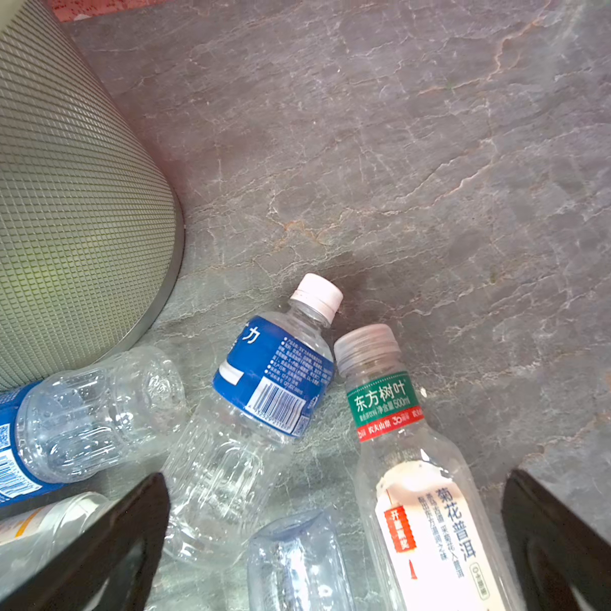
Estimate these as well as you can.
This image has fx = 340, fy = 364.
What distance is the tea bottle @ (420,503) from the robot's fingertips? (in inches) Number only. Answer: 3.9
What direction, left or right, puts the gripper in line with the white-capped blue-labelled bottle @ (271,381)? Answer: left
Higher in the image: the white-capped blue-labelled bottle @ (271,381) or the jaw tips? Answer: the white-capped blue-labelled bottle @ (271,381)
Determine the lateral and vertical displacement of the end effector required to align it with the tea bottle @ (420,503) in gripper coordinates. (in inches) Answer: right by 1.8, down by 2.9
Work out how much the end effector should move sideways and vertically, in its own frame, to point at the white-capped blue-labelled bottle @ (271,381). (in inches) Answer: left by 1.2, down by 1.5
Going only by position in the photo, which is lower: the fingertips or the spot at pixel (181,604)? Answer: the spot at pixel (181,604)
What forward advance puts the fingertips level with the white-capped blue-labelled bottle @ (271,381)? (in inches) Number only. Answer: 3.5
